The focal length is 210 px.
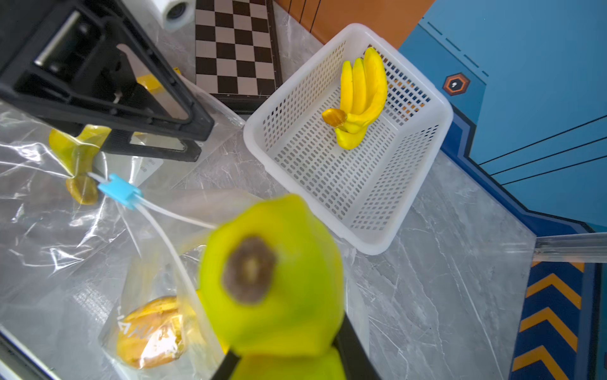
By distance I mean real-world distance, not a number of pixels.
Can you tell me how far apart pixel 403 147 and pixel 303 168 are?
0.750 feet

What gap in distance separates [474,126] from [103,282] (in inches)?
29.28

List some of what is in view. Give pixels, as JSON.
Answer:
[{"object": "yellow banana", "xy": [272, 263]}]

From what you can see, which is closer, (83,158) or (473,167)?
(83,158)

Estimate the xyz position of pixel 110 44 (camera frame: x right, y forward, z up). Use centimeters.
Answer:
(-10.2, 11.6, 7.2)

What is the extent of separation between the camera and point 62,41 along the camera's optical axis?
0.319 feet

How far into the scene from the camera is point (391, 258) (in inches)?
16.58

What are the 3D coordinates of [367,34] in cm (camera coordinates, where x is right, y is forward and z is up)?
(14.1, 42.4, 28.1)

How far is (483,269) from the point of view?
0.47 m

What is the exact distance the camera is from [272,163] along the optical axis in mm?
299

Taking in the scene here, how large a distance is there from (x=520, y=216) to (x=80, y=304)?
912mm

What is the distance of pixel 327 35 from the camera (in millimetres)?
537

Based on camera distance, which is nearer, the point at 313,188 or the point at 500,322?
the point at 313,188

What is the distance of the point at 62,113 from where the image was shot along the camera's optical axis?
105mm

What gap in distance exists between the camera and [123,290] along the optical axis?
295 mm

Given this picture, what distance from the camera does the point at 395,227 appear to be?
318mm

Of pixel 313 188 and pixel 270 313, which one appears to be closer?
pixel 270 313
